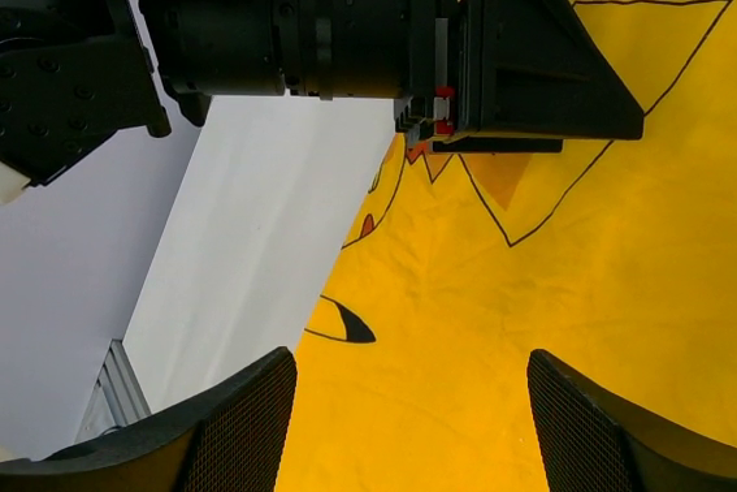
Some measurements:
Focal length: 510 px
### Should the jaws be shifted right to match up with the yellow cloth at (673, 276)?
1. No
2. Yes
2.

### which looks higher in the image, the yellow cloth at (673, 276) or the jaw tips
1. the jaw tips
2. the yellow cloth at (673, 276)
2.

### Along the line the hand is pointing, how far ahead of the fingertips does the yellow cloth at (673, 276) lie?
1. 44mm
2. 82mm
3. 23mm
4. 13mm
2.

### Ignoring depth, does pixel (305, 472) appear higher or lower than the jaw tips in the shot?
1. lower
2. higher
1.

